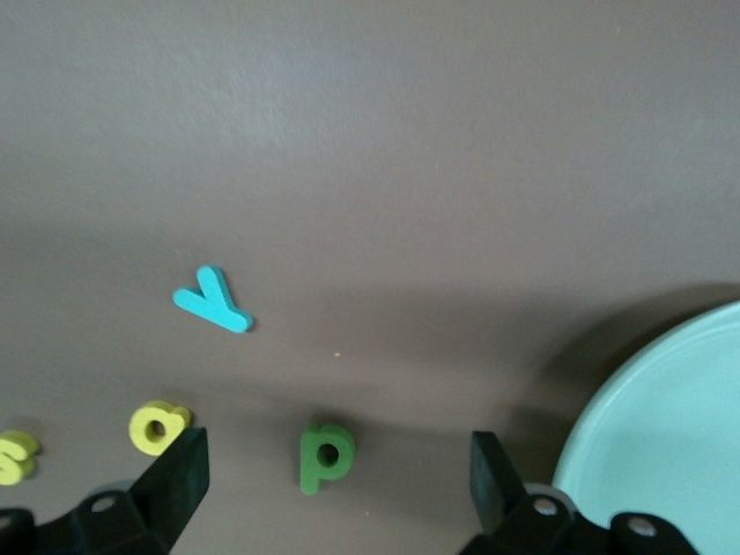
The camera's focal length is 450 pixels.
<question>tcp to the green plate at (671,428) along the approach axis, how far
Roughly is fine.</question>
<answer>For the fingertips to be even with the green plate at (671,428), the arm must advance 3 cm.</answer>
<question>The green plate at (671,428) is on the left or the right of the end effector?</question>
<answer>The lateral correction needed for the green plate at (671,428) is to the right.</answer>
